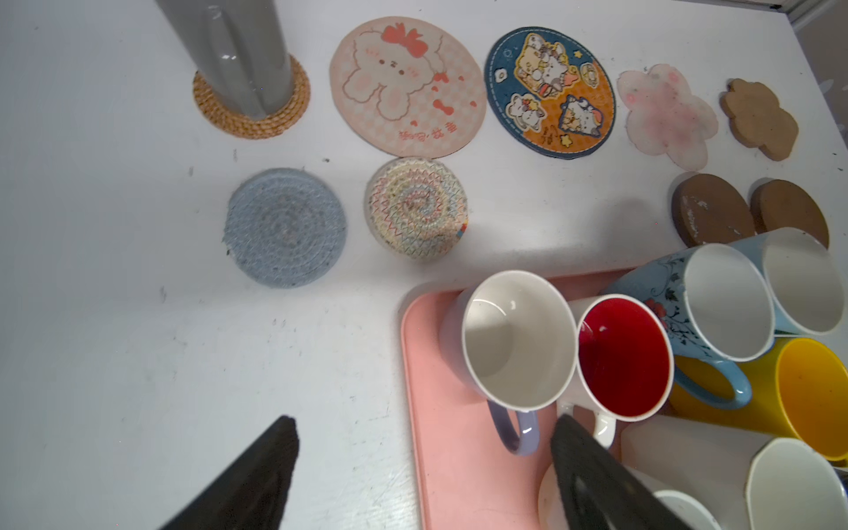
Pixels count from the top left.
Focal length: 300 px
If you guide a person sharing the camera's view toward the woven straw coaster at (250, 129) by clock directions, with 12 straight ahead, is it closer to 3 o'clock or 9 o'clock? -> 9 o'clock
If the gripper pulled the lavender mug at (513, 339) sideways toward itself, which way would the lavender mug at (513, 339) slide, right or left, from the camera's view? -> left
